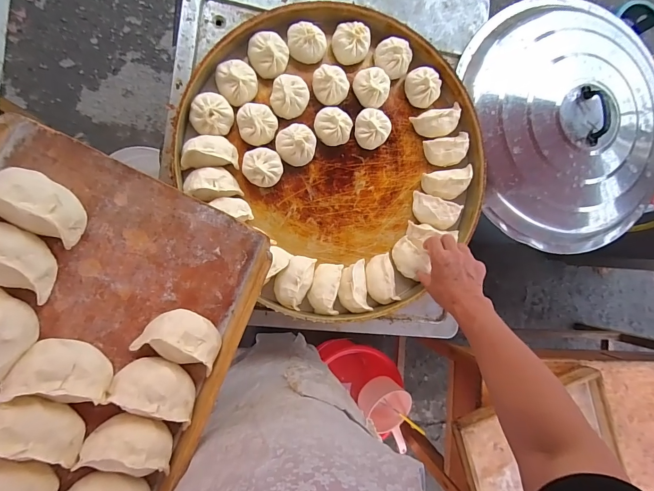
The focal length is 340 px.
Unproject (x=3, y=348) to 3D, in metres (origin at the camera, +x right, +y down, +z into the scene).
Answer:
(-0.290, 0.092, 0.304)

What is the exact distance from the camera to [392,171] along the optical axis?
0.656 m

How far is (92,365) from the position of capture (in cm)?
34.6

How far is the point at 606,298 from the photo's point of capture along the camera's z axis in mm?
1593

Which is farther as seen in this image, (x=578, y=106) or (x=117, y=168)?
(x=578, y=106)

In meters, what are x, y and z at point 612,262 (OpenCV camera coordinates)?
(1.083, 0.063, 1.316)

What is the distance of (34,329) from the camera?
330 millimetres

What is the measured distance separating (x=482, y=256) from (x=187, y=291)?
1478mm

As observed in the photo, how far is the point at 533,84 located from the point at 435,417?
90.6cm

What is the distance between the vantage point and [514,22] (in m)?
0.709

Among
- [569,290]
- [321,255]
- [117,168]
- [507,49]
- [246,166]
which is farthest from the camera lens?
[569,290]

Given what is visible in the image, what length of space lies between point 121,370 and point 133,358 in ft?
0.062

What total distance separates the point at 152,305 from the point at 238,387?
0.719ft

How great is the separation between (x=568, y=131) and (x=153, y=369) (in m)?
0.836

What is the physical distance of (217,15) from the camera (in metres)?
0.622

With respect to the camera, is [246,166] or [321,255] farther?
[321,255]

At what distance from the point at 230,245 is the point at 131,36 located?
1175 millimetres

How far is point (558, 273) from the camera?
1.531 meters

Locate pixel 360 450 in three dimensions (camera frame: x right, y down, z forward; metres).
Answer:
(0.032, 0.195, 0.330)

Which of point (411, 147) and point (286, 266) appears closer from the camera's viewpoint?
point (286, 266)

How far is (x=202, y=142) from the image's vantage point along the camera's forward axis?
54.5 cm

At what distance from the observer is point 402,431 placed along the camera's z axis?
3.504 ft

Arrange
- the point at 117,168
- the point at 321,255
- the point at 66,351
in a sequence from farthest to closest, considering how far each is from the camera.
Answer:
the point at 321,255
the point at 117,168
the point at 66,351
